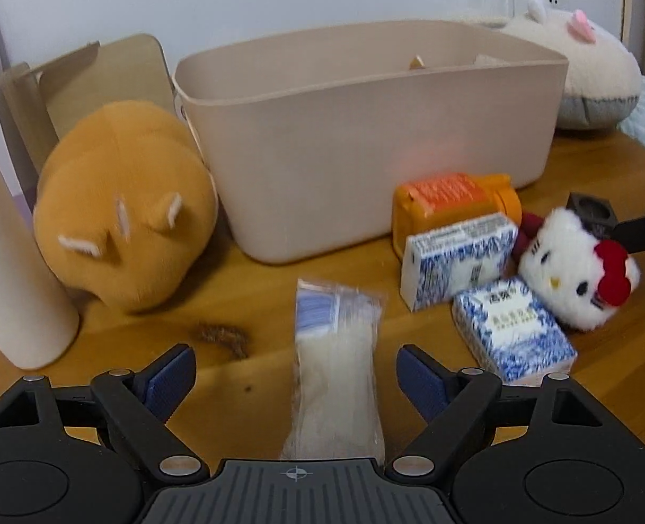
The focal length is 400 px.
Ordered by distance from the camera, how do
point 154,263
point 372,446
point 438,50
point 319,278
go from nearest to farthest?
1. point 372,446
2. point 154,263
3. point 319,278
4. point 438,50

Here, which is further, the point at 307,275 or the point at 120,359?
the point at 307,275

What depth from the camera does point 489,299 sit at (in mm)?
206

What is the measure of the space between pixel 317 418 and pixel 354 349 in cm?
3.9

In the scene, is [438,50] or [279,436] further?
[438,50]

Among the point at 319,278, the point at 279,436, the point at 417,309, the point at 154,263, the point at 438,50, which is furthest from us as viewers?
the point at 438,50

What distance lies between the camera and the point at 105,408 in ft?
0.248

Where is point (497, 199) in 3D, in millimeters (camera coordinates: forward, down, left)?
(237, -40, -113)

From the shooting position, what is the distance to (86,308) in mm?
250

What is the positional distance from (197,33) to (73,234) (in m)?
0.396

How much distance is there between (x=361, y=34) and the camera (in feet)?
1.204

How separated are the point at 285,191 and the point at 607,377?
21.5 cm

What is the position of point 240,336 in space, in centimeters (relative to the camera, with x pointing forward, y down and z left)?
(22.7, 4.4, 4.8)

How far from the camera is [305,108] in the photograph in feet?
0.614

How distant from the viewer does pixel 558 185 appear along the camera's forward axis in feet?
1.062

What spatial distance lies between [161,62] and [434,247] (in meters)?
0.401

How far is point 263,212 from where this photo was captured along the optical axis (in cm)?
23.0

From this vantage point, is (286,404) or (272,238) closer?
(286,404)

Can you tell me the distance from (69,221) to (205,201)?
0.268 feet

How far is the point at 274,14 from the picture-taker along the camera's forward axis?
45.4 centimetres

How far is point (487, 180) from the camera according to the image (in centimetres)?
24.0

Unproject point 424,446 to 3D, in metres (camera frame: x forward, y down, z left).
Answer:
(0.069, 0.035, -0.020)

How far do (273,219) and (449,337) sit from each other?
0.403 feet
